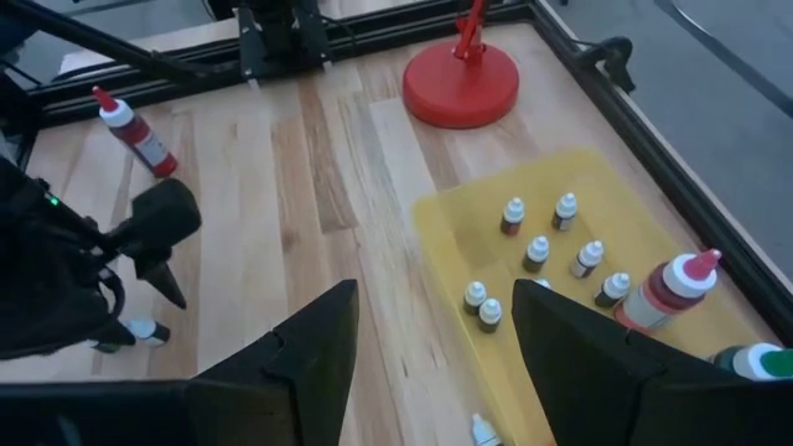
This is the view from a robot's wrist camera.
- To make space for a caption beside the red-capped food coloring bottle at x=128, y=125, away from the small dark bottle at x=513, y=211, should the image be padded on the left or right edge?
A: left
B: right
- A
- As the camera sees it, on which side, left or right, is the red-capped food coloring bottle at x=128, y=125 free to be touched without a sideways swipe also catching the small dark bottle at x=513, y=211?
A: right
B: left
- B
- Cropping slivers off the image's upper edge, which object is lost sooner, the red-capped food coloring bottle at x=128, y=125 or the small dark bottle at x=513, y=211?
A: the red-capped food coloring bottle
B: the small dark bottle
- A
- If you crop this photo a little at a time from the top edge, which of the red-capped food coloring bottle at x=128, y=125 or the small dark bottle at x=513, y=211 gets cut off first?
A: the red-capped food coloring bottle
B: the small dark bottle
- A
